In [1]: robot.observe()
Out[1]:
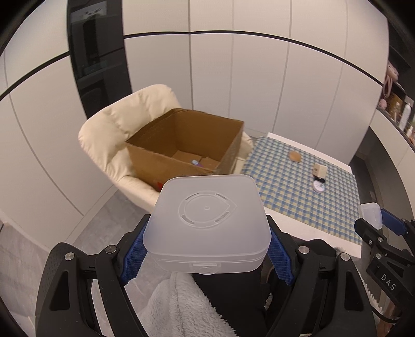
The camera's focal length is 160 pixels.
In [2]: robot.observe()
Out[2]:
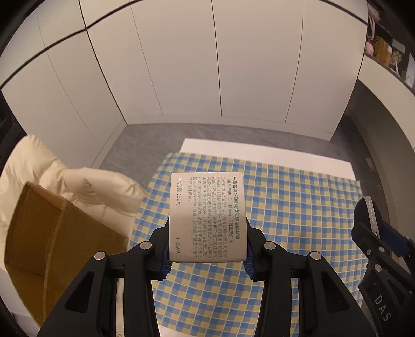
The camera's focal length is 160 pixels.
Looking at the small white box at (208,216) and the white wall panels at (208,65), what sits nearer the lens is the small white box.
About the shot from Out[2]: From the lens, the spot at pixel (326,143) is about one thousand millimetres away.
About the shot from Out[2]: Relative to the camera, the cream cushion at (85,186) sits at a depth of three hundred fifty-one millimetres.
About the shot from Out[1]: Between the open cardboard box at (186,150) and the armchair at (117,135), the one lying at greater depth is the open cardboard box.
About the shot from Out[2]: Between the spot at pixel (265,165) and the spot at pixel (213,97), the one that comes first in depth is the spot at pixel (265,165).
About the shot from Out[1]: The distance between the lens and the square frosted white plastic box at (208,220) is one hundred millimetres.
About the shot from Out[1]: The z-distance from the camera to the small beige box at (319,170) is five hundred forty-three millimetres.
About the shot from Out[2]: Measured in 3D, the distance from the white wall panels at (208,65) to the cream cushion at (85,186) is eight hundred ninety millimetres.
